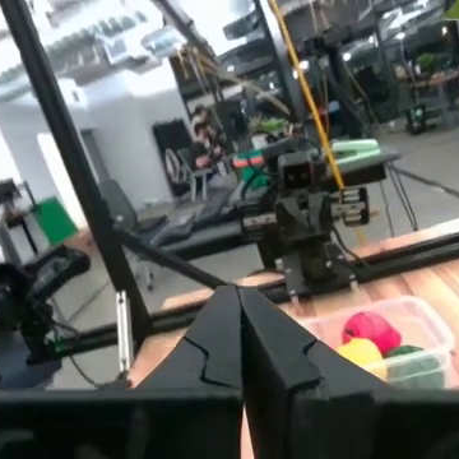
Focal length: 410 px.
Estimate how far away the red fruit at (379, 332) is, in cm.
43.9
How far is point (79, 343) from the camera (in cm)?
87.8
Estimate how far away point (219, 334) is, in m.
0.075
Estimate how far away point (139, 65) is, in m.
5.242
